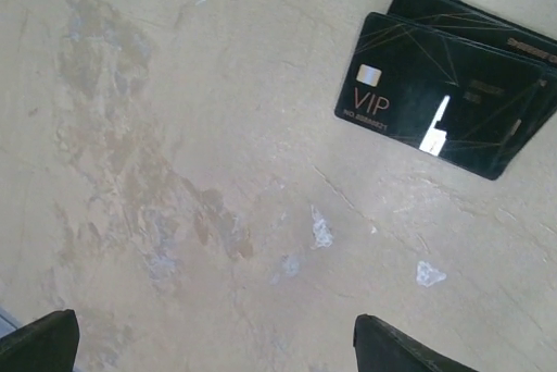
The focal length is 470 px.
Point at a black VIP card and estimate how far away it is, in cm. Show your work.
Position in the image: (438, 91)
Edges: (354, 56), (519, 123)
Span in pixels = sqrt((519 - 354)**2 + (123 - 56)**2) = 178 px
Real span ~ 8.6 cm
Distance = focal length * real span / span in pixels = 470 * 8.6 / 178 = 22.7 cm
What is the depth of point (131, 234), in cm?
39.7
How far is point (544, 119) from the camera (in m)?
0.218
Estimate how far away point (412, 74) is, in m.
0.231
